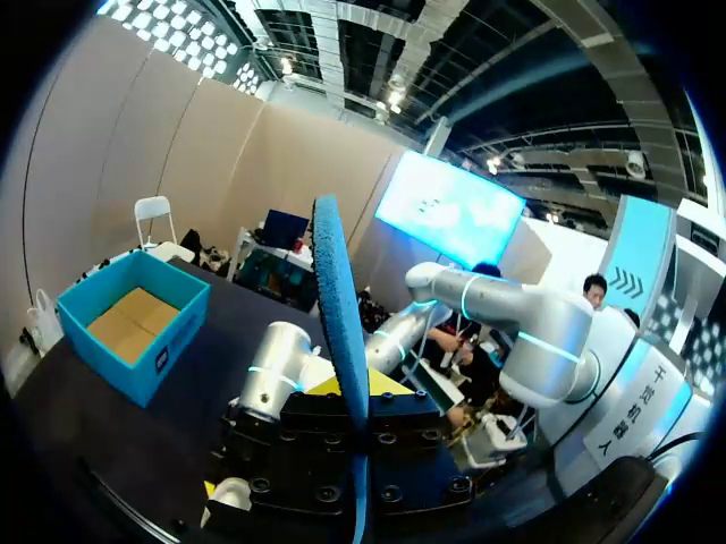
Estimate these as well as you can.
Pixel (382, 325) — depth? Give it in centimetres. That's 58.8 centimetres.
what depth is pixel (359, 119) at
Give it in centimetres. Depth: 548.4 centimetres.
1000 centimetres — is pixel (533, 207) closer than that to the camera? yep
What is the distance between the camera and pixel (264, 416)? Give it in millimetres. The depth is 328 millimetres.
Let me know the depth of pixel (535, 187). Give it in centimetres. Looks like 476.1 centimetres.
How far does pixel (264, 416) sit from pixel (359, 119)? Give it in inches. About 269.8 inches.
